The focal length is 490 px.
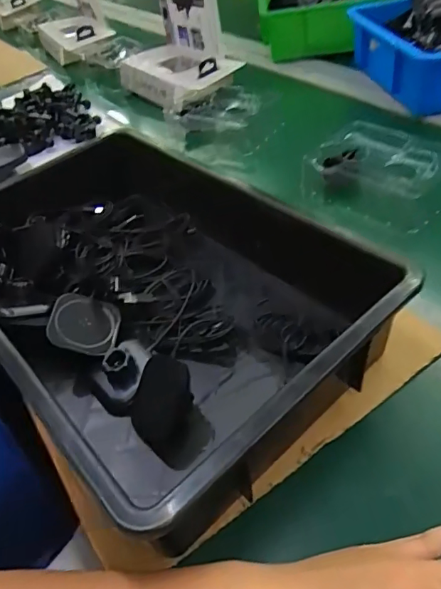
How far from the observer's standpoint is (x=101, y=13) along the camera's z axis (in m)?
1.43

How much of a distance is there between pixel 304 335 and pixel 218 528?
16.8 cm

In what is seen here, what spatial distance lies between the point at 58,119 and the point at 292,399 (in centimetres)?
67.1

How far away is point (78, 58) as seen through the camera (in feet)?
3.50

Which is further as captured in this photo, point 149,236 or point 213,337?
point 149,236

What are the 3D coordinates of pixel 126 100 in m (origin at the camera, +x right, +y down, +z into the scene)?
(-0.183, -0.378, 0.932)

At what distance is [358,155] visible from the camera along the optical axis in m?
0.61

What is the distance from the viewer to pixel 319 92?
78.7 centimetres

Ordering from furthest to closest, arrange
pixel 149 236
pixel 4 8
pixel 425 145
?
pixel 4 8 → pixel 425 145 → pixel 149 236

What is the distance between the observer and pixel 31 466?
573mm

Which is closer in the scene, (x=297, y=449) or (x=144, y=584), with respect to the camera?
(x=144, y=584)

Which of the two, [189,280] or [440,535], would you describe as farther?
[189,280]

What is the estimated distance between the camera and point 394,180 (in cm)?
60.0

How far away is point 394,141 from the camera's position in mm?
620

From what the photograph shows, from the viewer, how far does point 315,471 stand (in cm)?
37.0

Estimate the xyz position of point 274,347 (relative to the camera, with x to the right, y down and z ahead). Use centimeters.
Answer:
(4.8, 4.7, 45.0)

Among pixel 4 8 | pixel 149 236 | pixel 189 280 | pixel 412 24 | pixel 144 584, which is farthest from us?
pixel 4 8

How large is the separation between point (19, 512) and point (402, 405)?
1.448ft

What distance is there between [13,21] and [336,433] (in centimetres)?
154.9

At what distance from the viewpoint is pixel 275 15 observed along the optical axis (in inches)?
34.26

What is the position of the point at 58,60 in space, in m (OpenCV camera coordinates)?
(-0.392, -0.565, 1.145)

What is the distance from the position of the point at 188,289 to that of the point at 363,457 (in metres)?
0.21

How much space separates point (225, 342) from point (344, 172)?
288 millimetres
